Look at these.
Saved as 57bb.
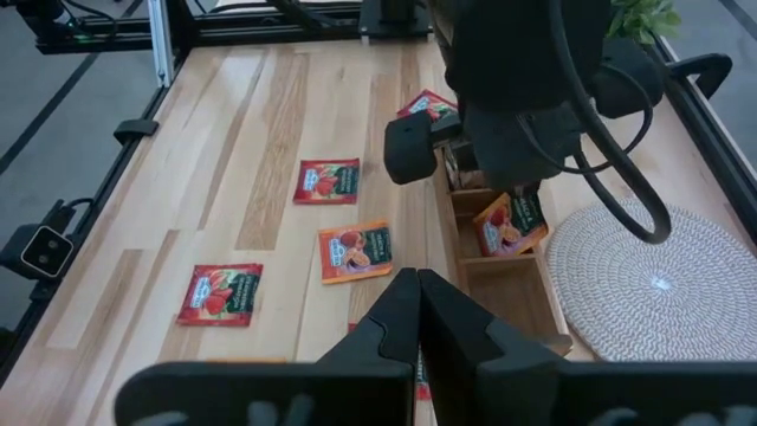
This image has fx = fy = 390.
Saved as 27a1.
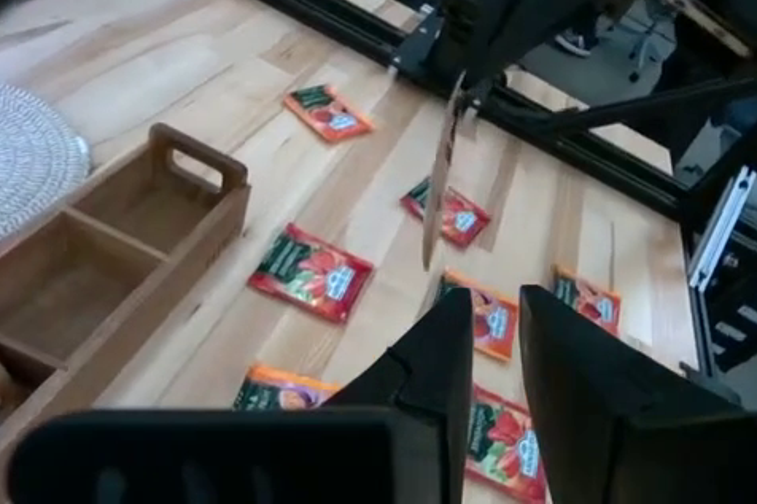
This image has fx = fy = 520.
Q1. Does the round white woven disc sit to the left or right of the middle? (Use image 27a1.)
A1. left

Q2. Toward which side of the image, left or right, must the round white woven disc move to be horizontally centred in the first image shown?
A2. left

